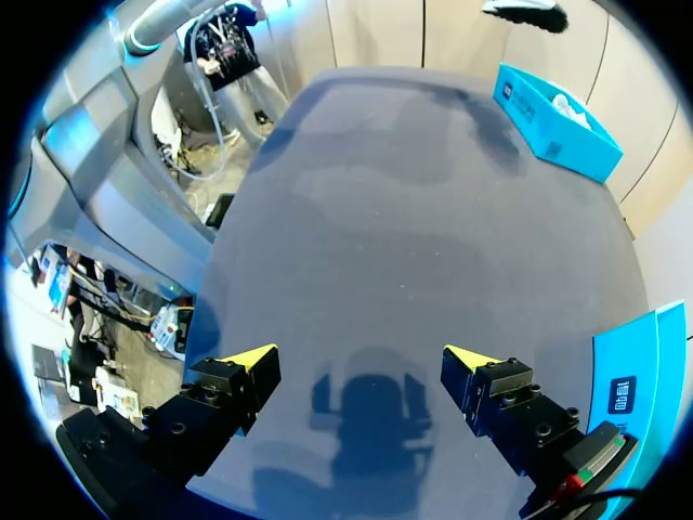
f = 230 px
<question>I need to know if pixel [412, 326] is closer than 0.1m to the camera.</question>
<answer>no</answer>
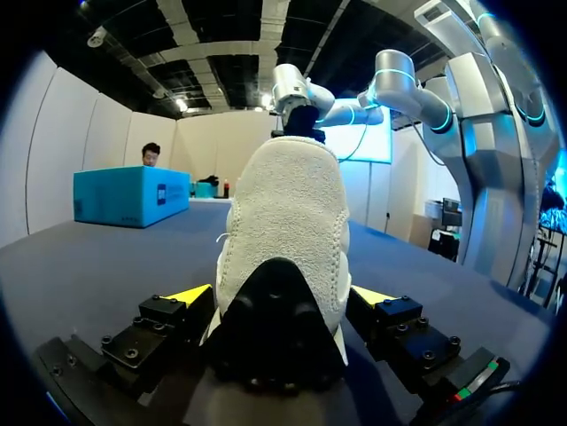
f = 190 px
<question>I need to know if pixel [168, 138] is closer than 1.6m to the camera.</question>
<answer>no</answer>
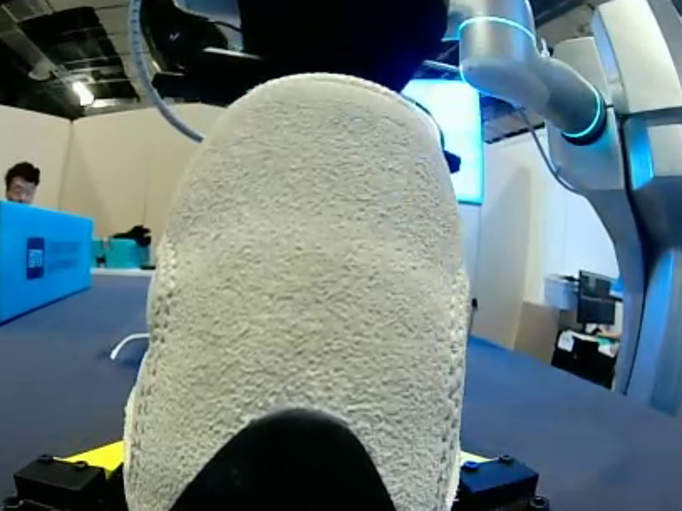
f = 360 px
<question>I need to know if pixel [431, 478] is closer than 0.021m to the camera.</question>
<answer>no</answer>
